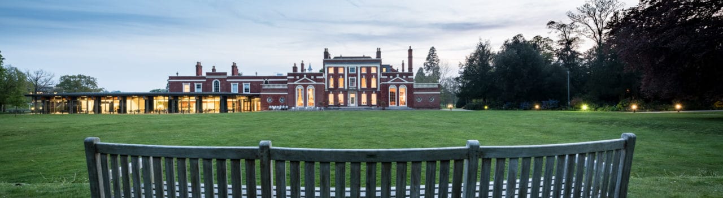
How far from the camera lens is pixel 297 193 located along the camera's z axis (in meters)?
2.40

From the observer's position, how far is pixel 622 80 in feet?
125

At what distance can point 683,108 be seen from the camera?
34406 millimetres

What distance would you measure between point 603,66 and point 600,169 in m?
45.8

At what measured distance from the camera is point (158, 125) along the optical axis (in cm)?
1939

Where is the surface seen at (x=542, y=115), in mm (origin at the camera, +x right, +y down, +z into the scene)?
(14422, 1327, 27516)

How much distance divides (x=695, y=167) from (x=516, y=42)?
50.0 meters

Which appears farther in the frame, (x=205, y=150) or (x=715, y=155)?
(x=715, y=155)

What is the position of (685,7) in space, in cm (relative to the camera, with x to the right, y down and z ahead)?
(1726, -486, 1841)

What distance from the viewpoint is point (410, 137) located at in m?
12.6

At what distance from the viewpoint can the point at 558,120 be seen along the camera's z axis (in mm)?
21875

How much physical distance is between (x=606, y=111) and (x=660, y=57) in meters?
19.3

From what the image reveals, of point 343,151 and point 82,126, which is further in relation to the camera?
point 82,126

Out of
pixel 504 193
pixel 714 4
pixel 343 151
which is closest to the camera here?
pixel 343 151

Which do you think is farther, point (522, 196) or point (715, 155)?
point (715, 155)

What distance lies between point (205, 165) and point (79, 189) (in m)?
3.97

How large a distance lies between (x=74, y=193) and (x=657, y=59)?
2467 cm

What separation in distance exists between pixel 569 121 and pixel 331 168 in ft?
60.1

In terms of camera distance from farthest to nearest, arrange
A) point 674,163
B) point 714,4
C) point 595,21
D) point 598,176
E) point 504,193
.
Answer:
point 595,21
point 714,4
point 674,163
point 504,193
point 598,176

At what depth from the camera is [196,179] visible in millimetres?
2498

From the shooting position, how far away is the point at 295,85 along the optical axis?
5591 cm

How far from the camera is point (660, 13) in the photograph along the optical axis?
62.7 feet

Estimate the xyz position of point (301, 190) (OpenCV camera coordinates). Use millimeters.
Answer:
(-691, 1057, 4004)
